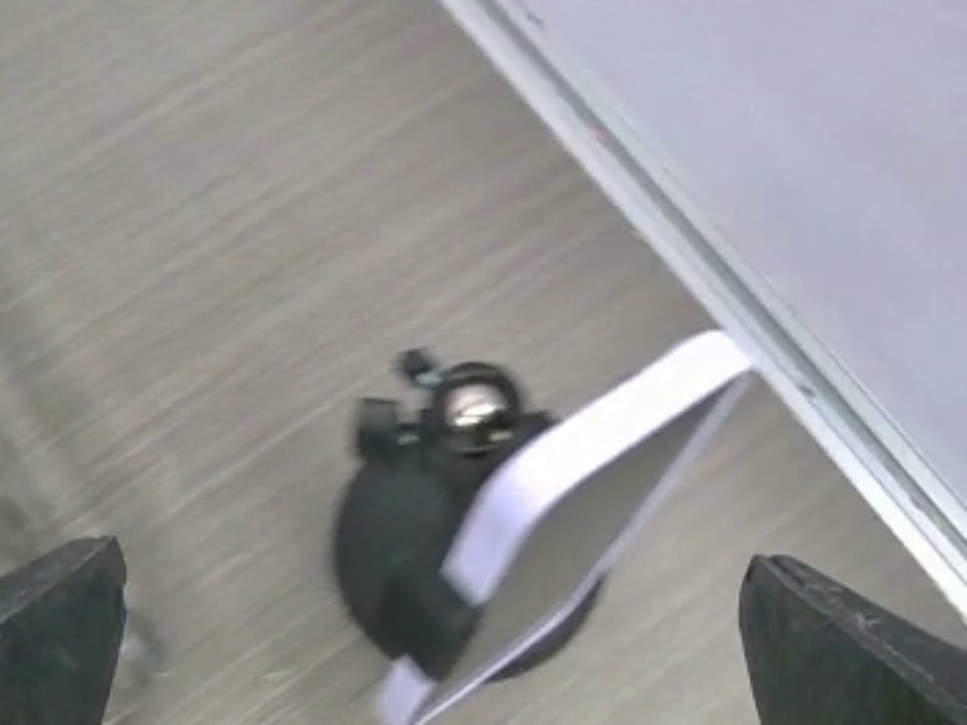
Query: If the hand keeps moving straight where it points, how far until the fingertips are level with the phone stand located at x=383, y=534? No need to be exact. Write numbers in words.
Result: Seventeen centimetres.
Query: Estimate how far the phone stand located at x=383, y=534 sits to the left or right of the gripper tips. No need to be exact. Write numbers in words.
Result: Two centimetres left.
